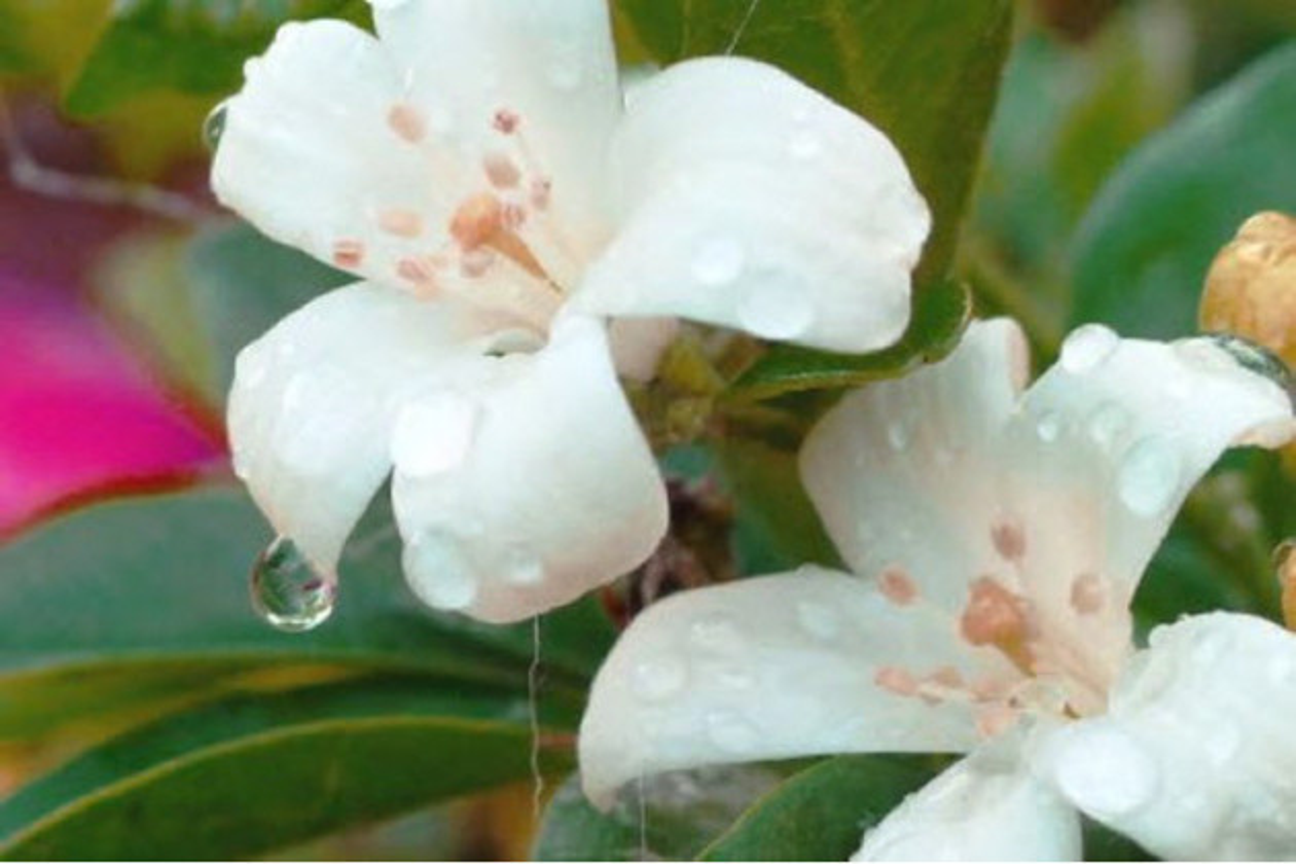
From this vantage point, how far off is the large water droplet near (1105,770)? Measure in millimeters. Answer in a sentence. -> From where the picture was taken, the large water droplet near (1105,770) is about 145mm away.
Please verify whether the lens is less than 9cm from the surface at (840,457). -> no
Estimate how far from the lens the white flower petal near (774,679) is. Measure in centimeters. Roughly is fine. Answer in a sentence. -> The white flower petal near (774,679) is at a depth of 16cm.
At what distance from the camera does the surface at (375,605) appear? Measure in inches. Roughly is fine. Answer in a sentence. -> In this image, the depth of the surface at (375,605) is roughly 8in.
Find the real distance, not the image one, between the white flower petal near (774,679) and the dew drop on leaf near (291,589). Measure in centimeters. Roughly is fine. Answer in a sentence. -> A string stretched from the white flower petal near (774,679) to the dew drop on leaf near (291,589) would measure 2cm.
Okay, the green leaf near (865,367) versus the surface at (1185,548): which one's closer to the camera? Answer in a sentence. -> Depth-wise, of the green leaf near (865,367) and the surface at (1185,548), the nearer is the green leaf near (865,367).
